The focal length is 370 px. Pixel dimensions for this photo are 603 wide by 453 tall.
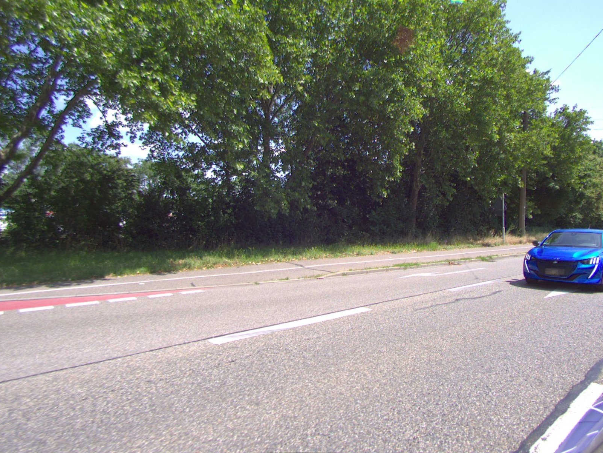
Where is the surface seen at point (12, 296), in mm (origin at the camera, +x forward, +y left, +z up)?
(7626, 5876, -1360)

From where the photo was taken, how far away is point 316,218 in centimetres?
2180

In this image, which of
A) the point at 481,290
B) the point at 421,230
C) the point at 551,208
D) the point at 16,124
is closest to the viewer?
the point at 481,290

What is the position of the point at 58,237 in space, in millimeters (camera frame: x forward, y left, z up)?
(15879, 10295, -447)

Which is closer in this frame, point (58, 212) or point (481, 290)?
point (481, 290)

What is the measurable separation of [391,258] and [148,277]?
30.8ft

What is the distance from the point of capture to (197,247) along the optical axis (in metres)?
15.9

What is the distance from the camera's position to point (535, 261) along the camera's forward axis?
952 cm

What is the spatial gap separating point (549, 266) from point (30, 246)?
57.2 feet

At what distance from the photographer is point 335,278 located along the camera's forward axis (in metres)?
10.5

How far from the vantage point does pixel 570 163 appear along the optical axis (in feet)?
101

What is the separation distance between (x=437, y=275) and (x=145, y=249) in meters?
12.0

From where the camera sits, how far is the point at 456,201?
2805 cm

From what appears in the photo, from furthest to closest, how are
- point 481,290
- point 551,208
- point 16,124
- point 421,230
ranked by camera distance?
point 551,208 → point 421,230 → point 16,124 → point 481,290

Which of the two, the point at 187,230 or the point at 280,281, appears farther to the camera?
the point at 187,230

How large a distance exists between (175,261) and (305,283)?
471 centimetres

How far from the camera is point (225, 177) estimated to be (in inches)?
882

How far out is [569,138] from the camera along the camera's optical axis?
34.7 metres

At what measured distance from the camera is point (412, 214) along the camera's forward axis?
25300mm

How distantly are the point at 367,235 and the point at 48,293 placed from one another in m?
17.1

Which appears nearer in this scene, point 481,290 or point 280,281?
point 481,290

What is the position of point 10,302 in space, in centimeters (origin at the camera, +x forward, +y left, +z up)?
(715, 555, -140)

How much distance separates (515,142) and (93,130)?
26044mm
